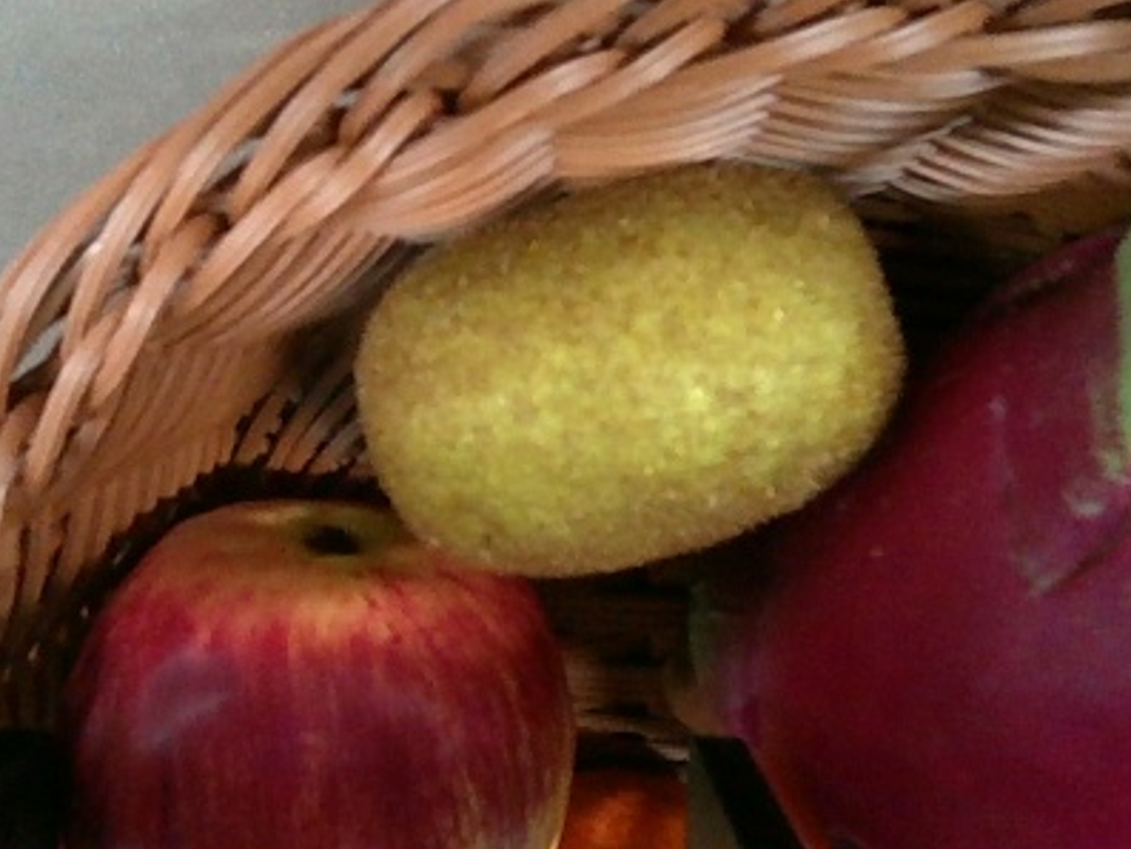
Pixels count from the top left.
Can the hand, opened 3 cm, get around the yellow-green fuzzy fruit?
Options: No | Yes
No
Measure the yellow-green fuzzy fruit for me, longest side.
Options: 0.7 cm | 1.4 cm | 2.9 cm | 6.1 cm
6.1 cm
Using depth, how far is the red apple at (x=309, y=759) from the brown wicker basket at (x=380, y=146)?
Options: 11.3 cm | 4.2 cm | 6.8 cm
6.8 cm
